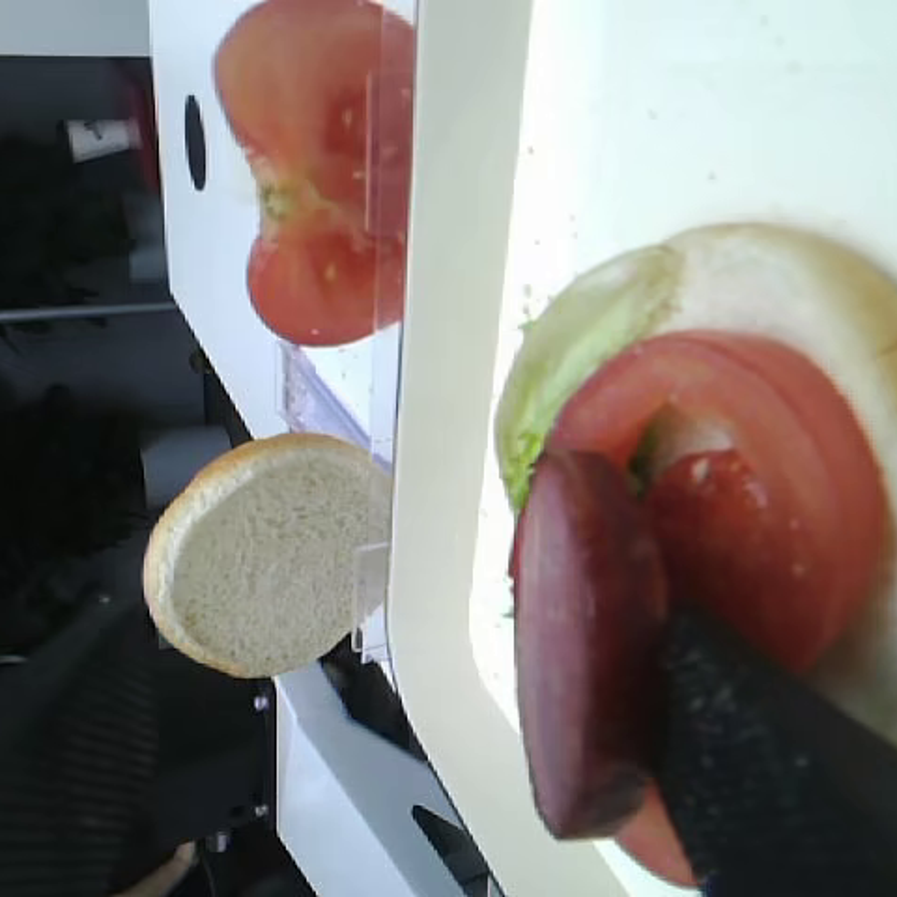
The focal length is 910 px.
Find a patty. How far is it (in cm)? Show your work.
Location: (583, 653)
Endpoints: (590, 453), (590, 838)
Span in pixels = 838 - 453 = 385 px
Real span ~ 5.3 cm
Distance from the camera = focal length * real span / span in pixels = 910 * 5.3 / 385 = 12.5 cm
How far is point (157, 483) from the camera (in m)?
3.595
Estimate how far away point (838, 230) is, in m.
0.137
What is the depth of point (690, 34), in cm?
16.1
